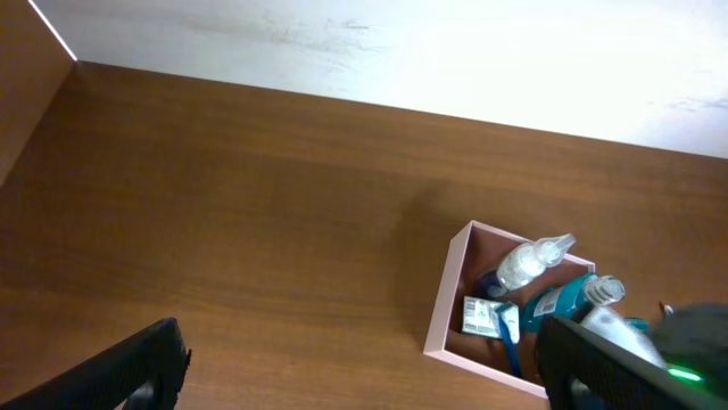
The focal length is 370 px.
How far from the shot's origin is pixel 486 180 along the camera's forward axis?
2.261ft

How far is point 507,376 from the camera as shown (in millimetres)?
461

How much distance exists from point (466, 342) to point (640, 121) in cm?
55.3

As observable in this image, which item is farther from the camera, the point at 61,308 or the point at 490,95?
the point at 490,95

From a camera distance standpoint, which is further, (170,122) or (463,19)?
(170,122)

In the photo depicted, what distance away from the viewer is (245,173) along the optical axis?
63.9 centimetres

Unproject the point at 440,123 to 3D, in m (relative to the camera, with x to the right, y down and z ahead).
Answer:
(0.148, -0.164, 0.734)

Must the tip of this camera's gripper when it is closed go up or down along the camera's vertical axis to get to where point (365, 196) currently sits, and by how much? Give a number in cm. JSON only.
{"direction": "up", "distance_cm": 5.0}

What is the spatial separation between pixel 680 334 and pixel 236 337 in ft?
1.636

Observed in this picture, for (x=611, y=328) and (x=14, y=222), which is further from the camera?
(x=14, y=222)

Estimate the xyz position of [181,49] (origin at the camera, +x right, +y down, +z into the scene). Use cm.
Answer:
(-33.2, -28.0, 65.7)

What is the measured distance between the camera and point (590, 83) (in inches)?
25.08

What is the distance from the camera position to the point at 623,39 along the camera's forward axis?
1.814 feet

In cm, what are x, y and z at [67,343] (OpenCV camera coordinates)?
(-40.9, 18.8, 50.0)

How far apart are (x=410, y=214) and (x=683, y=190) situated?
569 millimetres

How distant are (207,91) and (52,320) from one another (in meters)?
0.447

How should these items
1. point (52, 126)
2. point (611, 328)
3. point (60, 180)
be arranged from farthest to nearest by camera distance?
point (52, 126) → point (60, 180) → point (611, 328)

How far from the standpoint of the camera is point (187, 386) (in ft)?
1.623

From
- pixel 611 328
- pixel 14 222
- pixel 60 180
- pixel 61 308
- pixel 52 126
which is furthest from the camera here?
pixel 52 126

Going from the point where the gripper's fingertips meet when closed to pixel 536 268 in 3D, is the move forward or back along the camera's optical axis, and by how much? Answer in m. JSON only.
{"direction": "forward", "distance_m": 0.379}

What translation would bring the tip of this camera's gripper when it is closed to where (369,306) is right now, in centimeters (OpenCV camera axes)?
(0.5, 12.1, 47.2)

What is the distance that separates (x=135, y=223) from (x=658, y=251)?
0.903 metres

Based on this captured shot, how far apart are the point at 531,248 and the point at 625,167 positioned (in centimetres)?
43.0

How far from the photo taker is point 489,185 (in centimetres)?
68.5

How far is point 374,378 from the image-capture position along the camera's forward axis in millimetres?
525

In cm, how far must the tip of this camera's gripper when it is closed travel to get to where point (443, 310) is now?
45.7

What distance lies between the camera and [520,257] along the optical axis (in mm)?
484
